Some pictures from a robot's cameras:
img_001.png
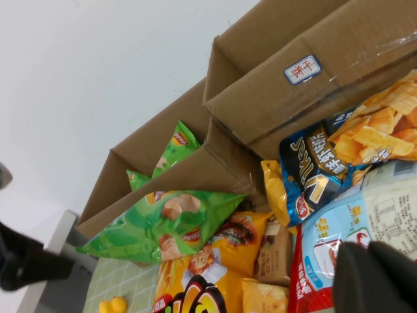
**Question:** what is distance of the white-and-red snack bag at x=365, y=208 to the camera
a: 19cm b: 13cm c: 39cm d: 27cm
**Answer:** c: 39cm

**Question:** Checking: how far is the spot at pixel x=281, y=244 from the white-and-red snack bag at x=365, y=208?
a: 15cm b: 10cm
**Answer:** a: 15cm

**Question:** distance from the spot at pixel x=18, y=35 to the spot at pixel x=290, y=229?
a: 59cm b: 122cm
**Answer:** a: 59cm

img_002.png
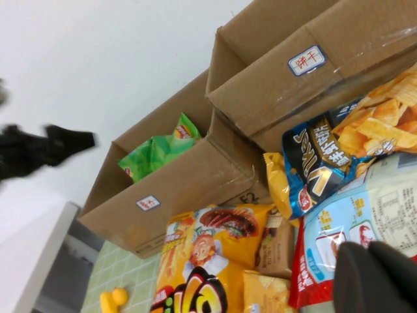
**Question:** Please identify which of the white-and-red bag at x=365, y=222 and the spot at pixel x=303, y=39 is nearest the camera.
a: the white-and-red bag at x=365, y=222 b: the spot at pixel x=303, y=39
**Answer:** a: the white-and-red bag at x=365, y=222

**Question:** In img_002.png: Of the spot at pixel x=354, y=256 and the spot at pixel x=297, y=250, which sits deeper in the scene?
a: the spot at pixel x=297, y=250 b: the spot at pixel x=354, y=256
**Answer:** a: the spot at pixel x=297, y=250

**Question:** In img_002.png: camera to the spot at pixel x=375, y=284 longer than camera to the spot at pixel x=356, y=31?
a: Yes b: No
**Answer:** b: No

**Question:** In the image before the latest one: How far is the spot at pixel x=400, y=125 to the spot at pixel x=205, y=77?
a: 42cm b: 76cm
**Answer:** a: 42cm

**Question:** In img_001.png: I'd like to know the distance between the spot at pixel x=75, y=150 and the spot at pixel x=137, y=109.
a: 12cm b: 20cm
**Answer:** b: 20cm

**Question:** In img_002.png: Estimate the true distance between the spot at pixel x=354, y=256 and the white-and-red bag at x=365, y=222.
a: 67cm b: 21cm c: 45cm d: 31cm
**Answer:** d: 31cm

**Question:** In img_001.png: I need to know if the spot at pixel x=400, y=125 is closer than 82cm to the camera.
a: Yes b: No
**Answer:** a: Yes

